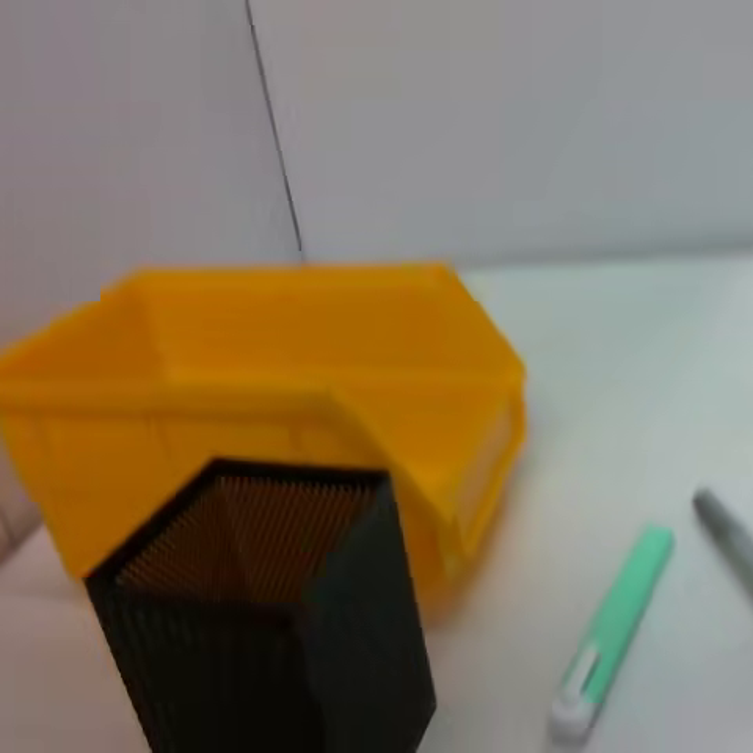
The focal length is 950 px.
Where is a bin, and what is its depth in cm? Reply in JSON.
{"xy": [248, 639], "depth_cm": 27.8}
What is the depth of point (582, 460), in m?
0.568
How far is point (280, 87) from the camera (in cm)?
78.8
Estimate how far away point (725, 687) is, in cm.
38.2
